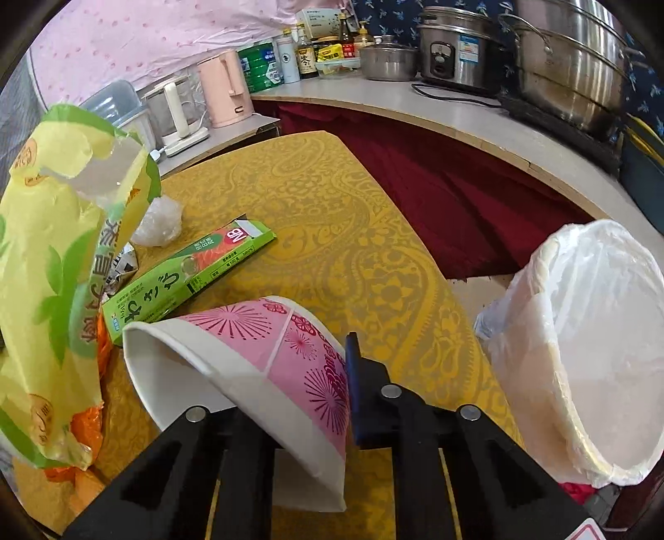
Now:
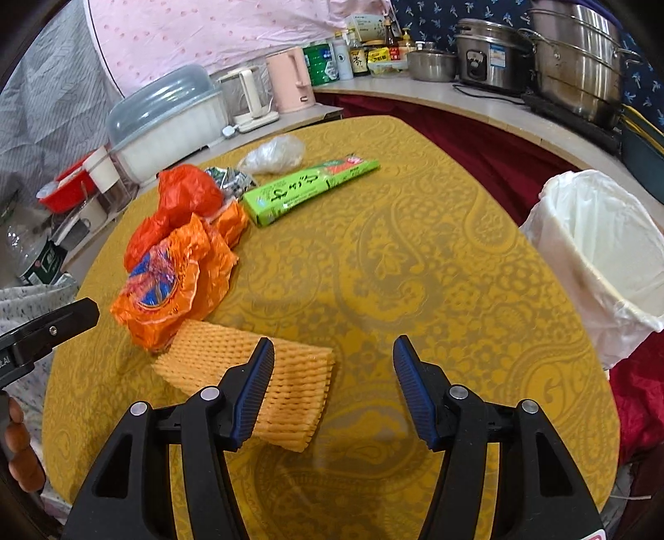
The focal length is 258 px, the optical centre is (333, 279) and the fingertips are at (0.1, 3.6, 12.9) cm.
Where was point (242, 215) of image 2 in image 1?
[104, 336]
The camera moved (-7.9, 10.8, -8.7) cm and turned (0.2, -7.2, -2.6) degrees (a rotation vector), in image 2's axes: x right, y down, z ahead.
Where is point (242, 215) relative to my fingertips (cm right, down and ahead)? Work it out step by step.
Same point in image 1: (104, 336)
Lens distortion: too large to triangulate
Estimated depth ≈ 25.9 cm
Right of the camera ≈ -9.9 cm
Down from the camera ≈ -6.8 cm
From the fingertips = (right, down, depth) - fingertips = (-9.9, -6.8, 25.9) - (0.1, 3.6, 12.9) = (-10.0, -10.4, 13.0) cm
If I closed now, would that point be between the fingertips? no
